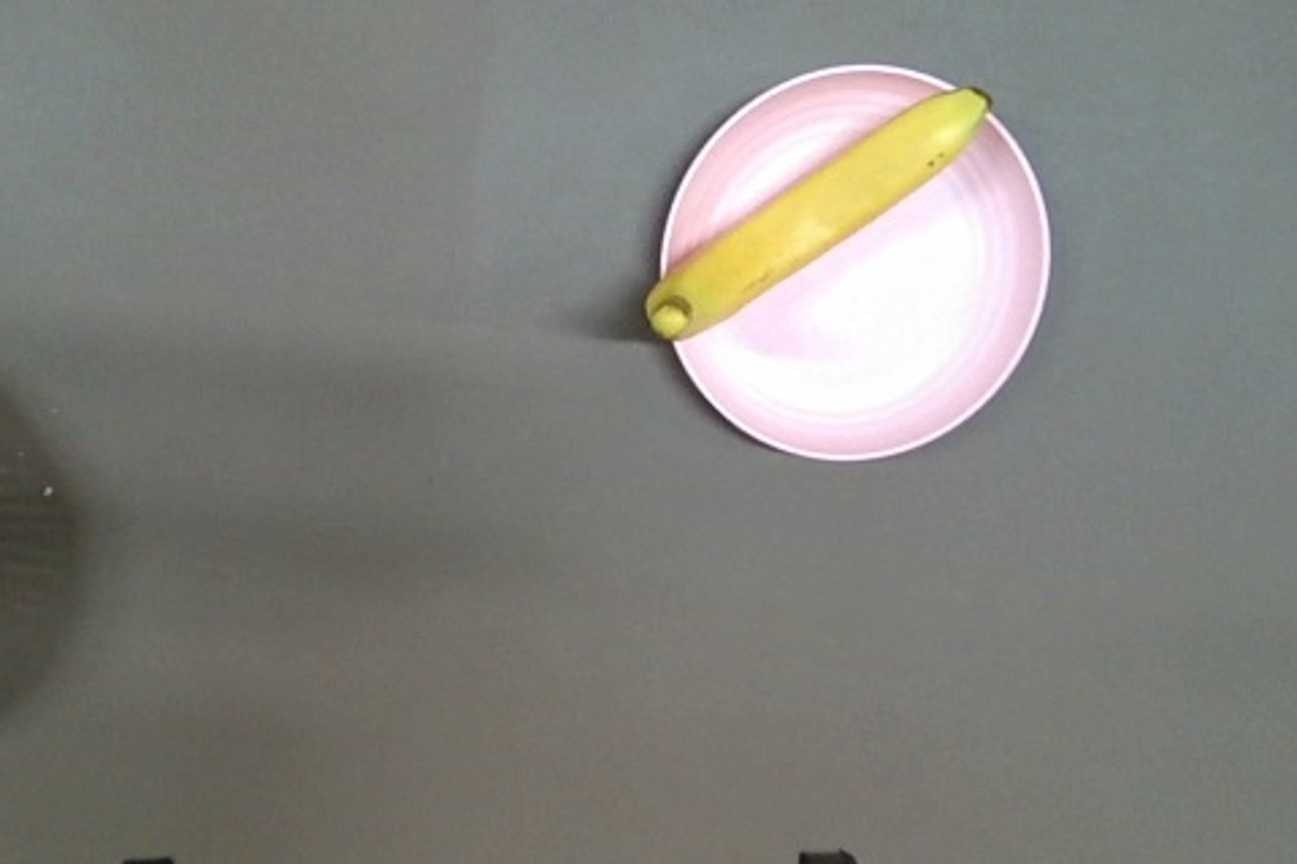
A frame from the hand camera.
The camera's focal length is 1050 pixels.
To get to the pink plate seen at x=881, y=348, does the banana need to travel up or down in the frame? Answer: down
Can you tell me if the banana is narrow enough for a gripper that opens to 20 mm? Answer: no
